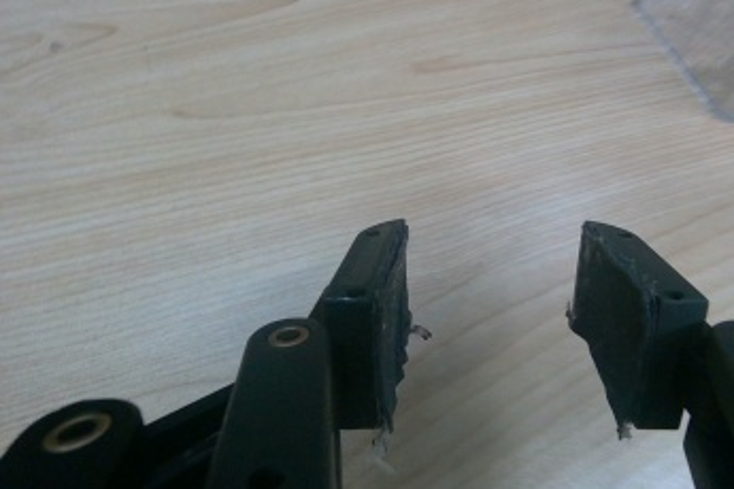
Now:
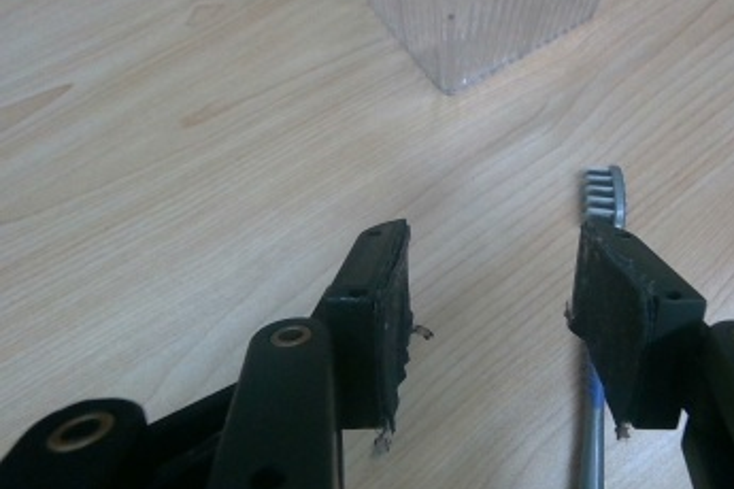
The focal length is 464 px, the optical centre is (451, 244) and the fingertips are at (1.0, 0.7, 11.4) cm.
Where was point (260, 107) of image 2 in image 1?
[504, 75]
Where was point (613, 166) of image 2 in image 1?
out of view
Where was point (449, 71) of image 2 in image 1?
[729, 98]
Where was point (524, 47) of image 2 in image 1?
out of view
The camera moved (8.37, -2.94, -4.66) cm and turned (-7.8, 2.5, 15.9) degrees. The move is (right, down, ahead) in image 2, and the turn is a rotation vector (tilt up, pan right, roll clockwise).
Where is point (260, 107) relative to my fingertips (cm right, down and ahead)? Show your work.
Match in image 1: (504, 75)
Lens distortion: small
Corrected for the turn = (504, 75) rotated by (7.8, -2.5, -15.9) degrees = (426, -6)
Disparity in x = 426 − 260 = 166 px
Pixels from centre = 426 − 451 = -25 px
Depth = (focal length × move right − pixels from centre × move ahead) ÷ disparity = (464 × 8.37 − (-25) × (-4.66)) ÷ 166 = (3883.68 − 116.5) ÷ 166 = 3767.18 ÷ 166 = 22.7 cm
Right of the camera = (x − centre x) × depth ÷ focal length = (260 − 451) × 22.7 ÷ 464 = -9.3 cm
Down from the camera = (y − centre y) × depth ÷ focal length = (107 − 244) × 22.7 ÷ 464 = -6.7 cm
From the fingertips = (right, down, depth) − fingertips = (-9.3, -6.7, 22.7) − (1.0, 0.7, 11.4) = (-10.3, -7.4, 11.3) cm
Between the fingers? no
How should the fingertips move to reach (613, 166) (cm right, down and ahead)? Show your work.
Match in image 1: out of view, so can't triangulate
Estimated depth ≈ 20.8 cm
Right of the camera = (x − centre x) × depth ÷ focal length = (613 − 451) × 20.8 ÷ 464 = 7.3 cm
Down from the camera = (y − centre y) × depth ÷ focal length = (166 − 244) × 20.8 ÷ 464 = -3.5 cm
From the fingertips = (right, down, depth) − fingertips = (7.3, -3.5, 20.8) − (1.0, 0.7, 11.4) = (6.3, -4.2, 9.4) cm
Between the fingers? no
